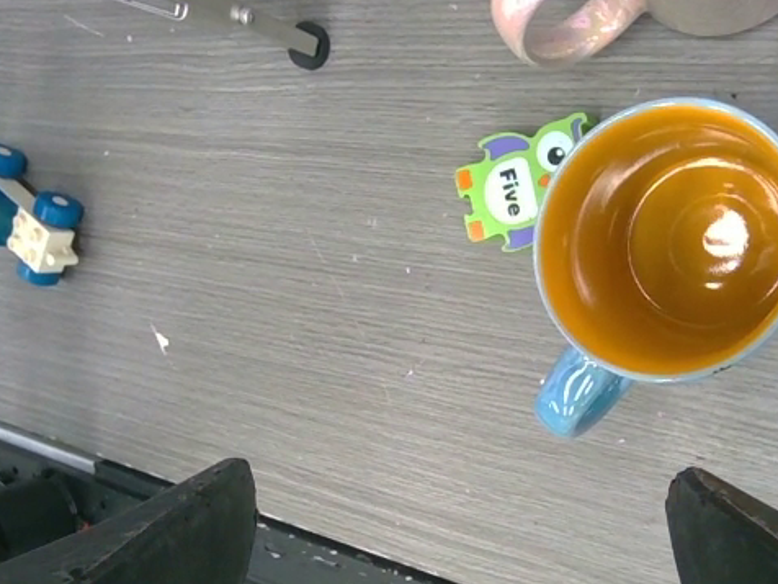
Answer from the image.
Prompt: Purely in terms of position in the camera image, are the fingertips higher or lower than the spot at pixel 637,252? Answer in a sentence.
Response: In the camera image, the fingertips appear lower than the spot at pixel 637,252.

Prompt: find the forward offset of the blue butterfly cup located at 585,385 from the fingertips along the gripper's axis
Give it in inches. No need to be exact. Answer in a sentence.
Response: To be level with the blue butterfly cup located at 585,385, the gripper must still advance 3 in.

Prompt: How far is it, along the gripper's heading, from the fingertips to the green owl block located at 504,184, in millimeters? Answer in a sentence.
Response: Counting only the direction the gripper points, the green owl block located at 504,184 is ahead of the jaw tips by 207 mm.

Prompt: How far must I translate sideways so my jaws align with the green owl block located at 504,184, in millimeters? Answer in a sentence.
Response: In the left-right direction, the green owl block located at 504,184 is displaced from the claw by 18 mm right.

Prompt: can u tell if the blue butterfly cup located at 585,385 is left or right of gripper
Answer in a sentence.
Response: With respect to the fingers, the blue butterfly cup located at 585,385 is located on the right.

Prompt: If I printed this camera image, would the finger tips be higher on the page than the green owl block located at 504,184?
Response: No.

